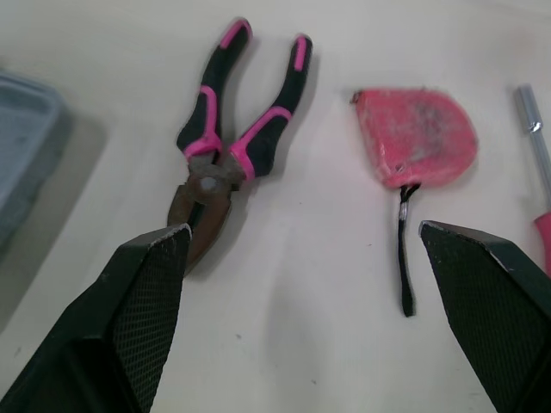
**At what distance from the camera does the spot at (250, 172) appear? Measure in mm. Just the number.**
160

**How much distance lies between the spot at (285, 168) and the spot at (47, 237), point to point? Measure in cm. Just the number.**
11.3

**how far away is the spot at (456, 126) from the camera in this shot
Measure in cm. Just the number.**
17.4

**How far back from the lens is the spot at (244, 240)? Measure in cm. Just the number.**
15.3

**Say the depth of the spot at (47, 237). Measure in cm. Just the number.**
14.6

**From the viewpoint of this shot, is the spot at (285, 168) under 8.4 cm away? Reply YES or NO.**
NO

